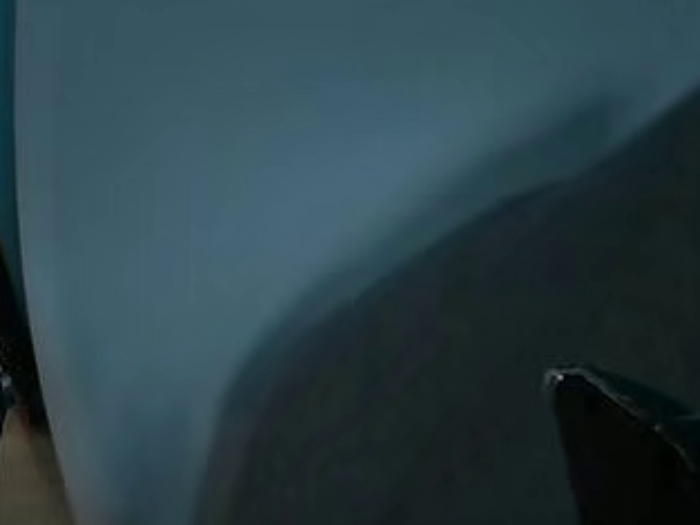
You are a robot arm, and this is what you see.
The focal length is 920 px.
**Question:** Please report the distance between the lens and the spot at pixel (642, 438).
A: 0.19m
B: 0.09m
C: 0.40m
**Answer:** B

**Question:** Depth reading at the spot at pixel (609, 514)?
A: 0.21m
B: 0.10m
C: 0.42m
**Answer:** B

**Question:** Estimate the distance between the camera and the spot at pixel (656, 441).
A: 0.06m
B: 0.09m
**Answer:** B

